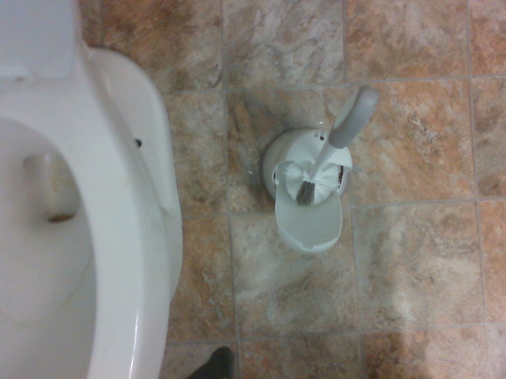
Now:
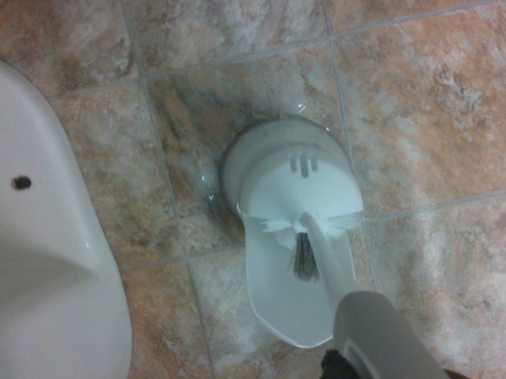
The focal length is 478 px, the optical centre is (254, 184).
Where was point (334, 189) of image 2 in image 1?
[338, 149]
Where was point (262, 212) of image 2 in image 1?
[296, 157]
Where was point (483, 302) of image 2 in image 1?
[429, 277]
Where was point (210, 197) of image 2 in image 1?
[252, 174]
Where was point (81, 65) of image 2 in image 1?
[189, 76]
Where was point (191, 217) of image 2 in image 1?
[237, 186]
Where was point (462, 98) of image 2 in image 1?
[425, 134]
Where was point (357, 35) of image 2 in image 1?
[362, 85]
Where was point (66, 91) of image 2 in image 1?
[174, 91]
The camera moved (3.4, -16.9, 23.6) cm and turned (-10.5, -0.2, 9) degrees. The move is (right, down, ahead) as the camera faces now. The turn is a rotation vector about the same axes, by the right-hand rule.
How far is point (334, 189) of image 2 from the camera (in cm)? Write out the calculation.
Match in image 1: (338, 149)
Lens distortion: small
Without the rotation = (338, 149) rotated by (10.5, 0.2, -9) degrees = (329, 46)
Parallax in y = 46 − 189 = -143 px
Pixels from centre = 46 − 184 = -138 px
Depth = (focal length × move down − pixels from centre × move ahead) ÷ parallax = (478 × (-16.9) − (-138) × 23.6) ÷ (-143) = (-8078.2 − (-3256.8)) ÷ (-143) = -4821.4 ÷ (-143) = 33.7 cm
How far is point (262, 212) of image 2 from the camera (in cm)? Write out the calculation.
Match in image 1: (296, 157)
Lens distortion: small
Without the rotation = (296, 157) rotated by (10.5, 0.2, -9) degrees = (287, 61)
Parallax in y = 61 − 212 = -151 px
Pixels from centre = 61 − 184 = -123 px
Depth = (focal length × move down − pixels from centre × move ahead) ÷ parallax = (478 × (-16.9) − (-123) × 23.6) ÷ (-151) = (-8078.2 − (-2902.8)) ÷ (-151) = -5175.4 ÷ (-151) = 34.3 cm
